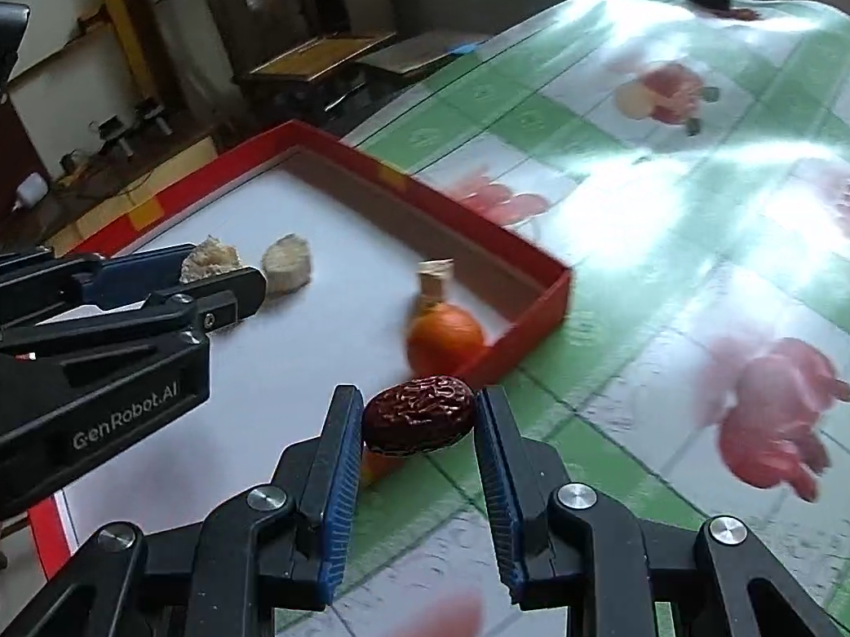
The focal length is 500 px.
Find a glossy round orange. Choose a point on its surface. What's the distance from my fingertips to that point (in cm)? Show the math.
Where the fingertips would meet: at (413, 414), depth ≈ 12.9 cm
Glossy round orange: at (444, 338), depth ≈ 19.8 cm
Forward = object depth − fingertip depth = 19.8 − 12.9 = 6.9 cm
Right of the fingertips ≈ 1.3 cm
Down from the fingertips ≈ -1.2 cm
Distance = √(forward² + right² + down²) = √(6.9² + 1.3² + (-1.2)²) = 7.1 cm
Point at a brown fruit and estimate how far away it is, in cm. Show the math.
Location: (421, 415)
Edges: (411, 380), (425, 450)
Span in pixels = √((425 − 411)² + (450 − 380)²) = 71 px
True span ≈ 1.7 cm
Distance from the camera = focal length × true span ÷ span in pixels = 500 × 1.7 ÷ 71 = 12.0 cm
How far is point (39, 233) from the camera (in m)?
1.378
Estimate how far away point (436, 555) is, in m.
0.167
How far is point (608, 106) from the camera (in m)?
0.359
